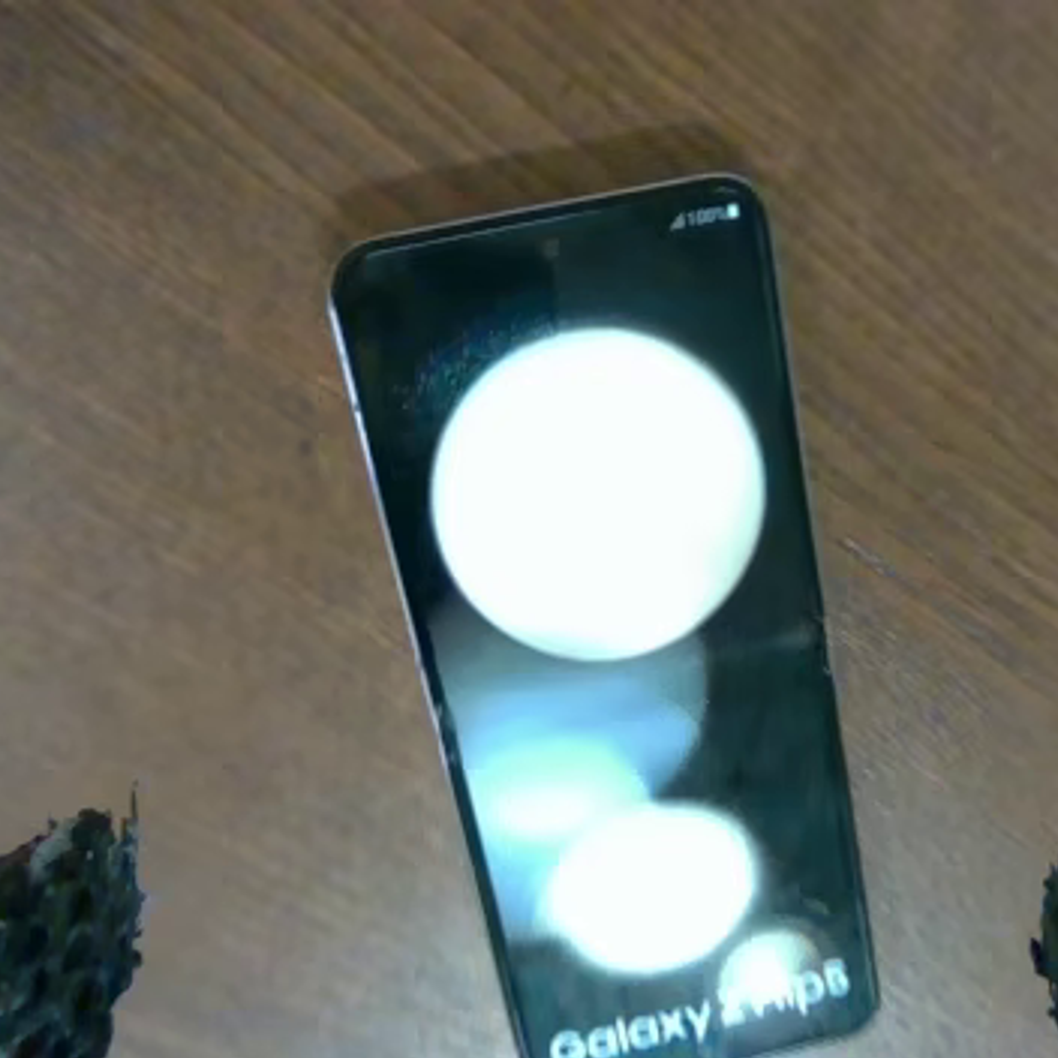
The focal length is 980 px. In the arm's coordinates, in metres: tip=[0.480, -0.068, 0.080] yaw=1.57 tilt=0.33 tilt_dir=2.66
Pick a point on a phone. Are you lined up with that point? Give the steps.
Phone: at (563, 356)
Going straight down, the gripper lands at: (526, 639)
Error right in the image: about 0.007 m
Error up in the image: about 0.054 m
Image right, in the arm's axes = (cos(yaw), sin(yaw)) = (cos(1.57), sin(1.57)) = (0.001, 1.000)
Image up, in the arm's axes = (-sin(yaw), cos(yaw)) = (-1.000, 0.001)
Move = error right * image right + error up * image up = 0.007 * (0.001, 1.000) + 0.054 * (-1.000, 0.001) = (-0.054, 0.007) m
Target = tip + move = (0.480, -0.068) + (-0.054, 0.007) = (0.426, -0.061) m
Length of the move = sqrt((-0.054)^2 + 0.007^2) = 0.054 m
Lined up (within 0.02 m)? 0.054 >= 0.02, so no
